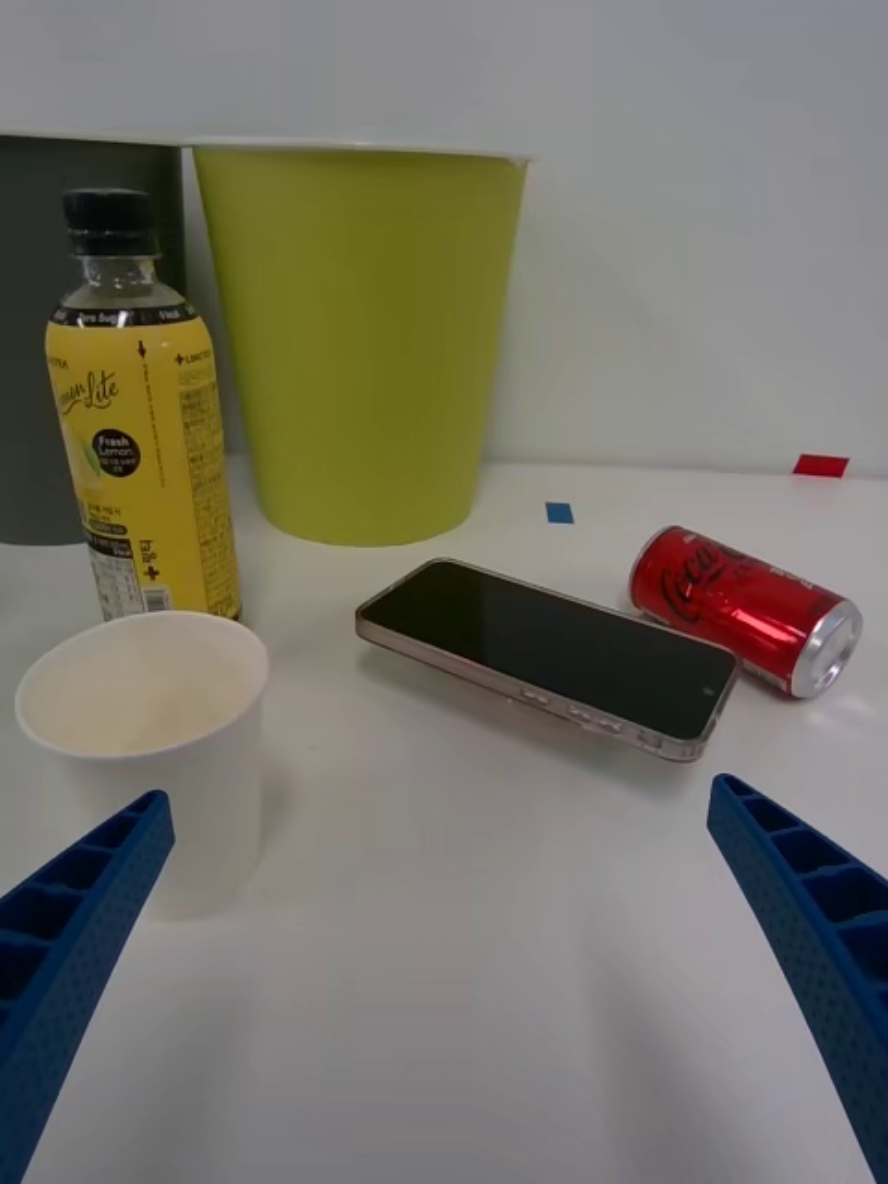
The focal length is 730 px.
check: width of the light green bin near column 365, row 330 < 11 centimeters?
no
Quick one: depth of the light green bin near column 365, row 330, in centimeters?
40.3 centimeters
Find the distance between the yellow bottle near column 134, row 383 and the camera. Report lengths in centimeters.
27.0 centimeters
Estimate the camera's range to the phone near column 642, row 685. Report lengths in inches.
11.6 inches
